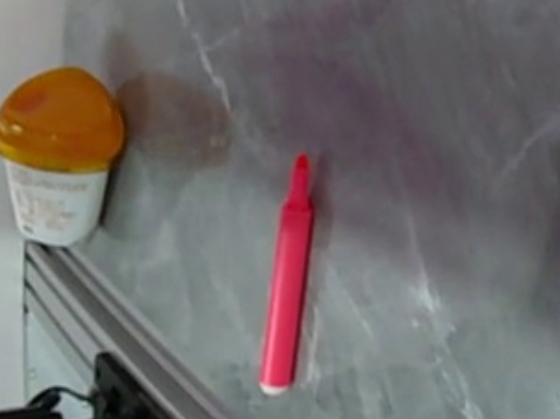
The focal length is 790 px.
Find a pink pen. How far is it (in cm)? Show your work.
Pixel: (288, 275)
Opposite edges: (276, 391), (304, 153)
Span in the image = √((304 - 276)² + (391 - 153)²) = 240 px
True span ≈ 12.1 cm
Depth = focal length × true span / span in the image = 790 × 12.1 / 240 = 39.8 cm
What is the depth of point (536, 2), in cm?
27.1
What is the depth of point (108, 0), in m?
0.58
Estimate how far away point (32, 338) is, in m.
0.75
